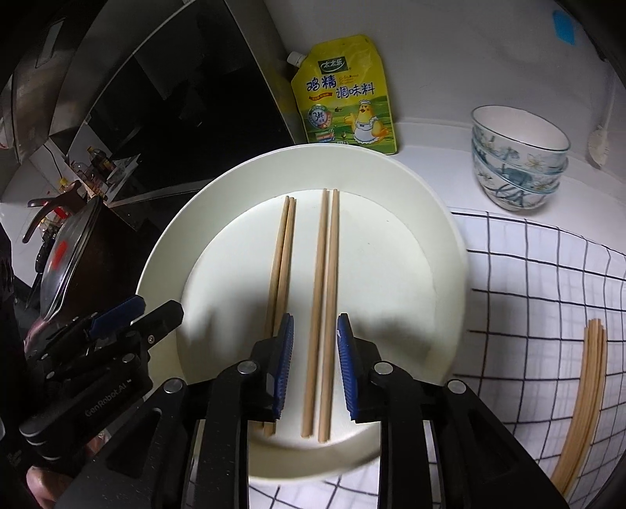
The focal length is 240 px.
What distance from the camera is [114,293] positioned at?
0.694 ft

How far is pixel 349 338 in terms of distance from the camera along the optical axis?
99 millimetres

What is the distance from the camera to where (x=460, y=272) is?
124 mm

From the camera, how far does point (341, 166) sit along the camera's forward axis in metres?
0.22

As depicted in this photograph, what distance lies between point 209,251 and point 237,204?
0.215 feet

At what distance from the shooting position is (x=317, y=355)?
178mm

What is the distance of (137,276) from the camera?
246 mm

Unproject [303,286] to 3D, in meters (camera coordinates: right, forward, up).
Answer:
(-0.009, 0.211, -0.017)

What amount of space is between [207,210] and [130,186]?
693mm

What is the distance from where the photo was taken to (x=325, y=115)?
10.86 inches

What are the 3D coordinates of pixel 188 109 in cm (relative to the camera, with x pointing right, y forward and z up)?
(-18.0, 25.5, 22.5)

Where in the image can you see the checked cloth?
(528, 274)

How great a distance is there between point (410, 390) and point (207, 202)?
26.7 centimetres

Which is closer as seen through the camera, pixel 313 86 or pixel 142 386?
pixel 142 386

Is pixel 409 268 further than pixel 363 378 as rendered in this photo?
Yes

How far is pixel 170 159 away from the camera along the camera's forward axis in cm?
36.4

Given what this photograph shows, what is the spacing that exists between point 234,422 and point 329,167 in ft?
0.76

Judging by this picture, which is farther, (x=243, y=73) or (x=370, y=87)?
(x=370, y=87)
